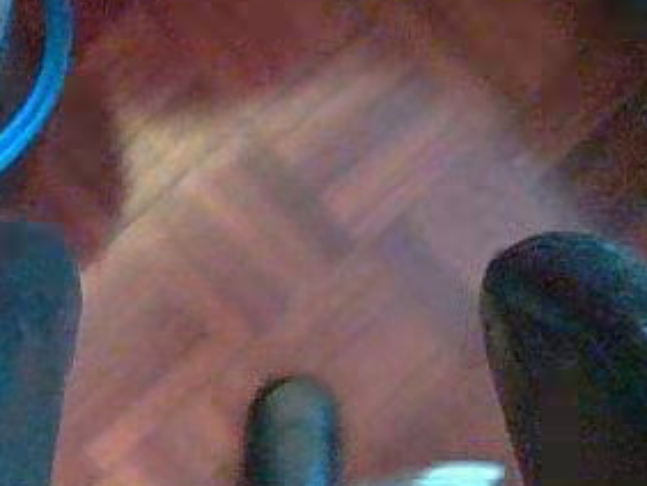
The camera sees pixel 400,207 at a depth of 0.68 metres.
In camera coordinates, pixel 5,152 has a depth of 0.41 metres.
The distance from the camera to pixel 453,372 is 0.68 metres.
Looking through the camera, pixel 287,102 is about 0.67 metres away.
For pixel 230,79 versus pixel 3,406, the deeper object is pixel 230,79.
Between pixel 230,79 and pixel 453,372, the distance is 0.26 metres.
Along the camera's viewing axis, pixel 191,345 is 0.66 metres out.
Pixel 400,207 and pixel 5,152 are 0.33 metres apart.
